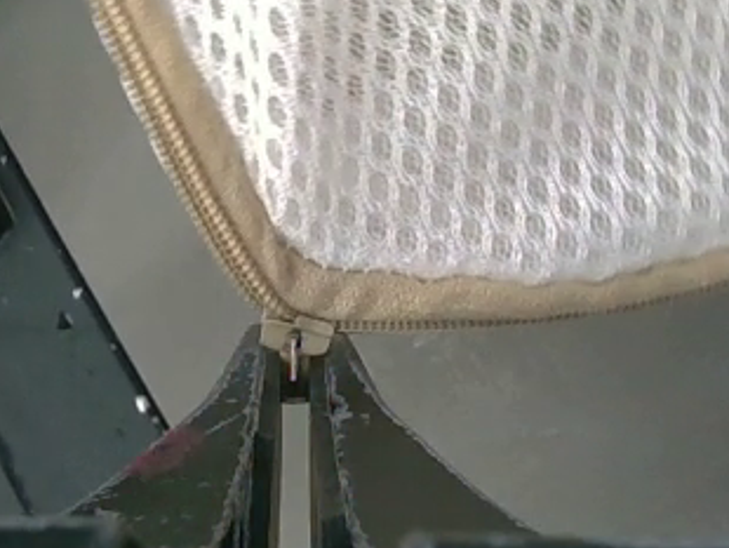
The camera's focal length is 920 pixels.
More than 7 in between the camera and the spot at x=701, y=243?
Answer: Nope
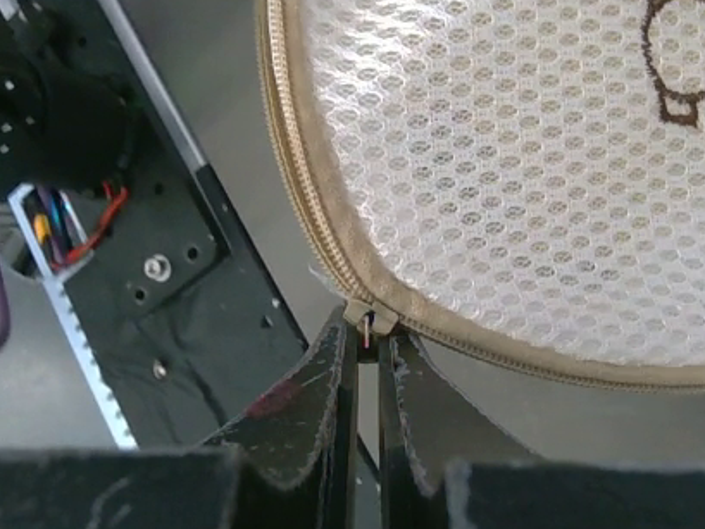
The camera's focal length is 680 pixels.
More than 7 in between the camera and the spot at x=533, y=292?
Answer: Nope
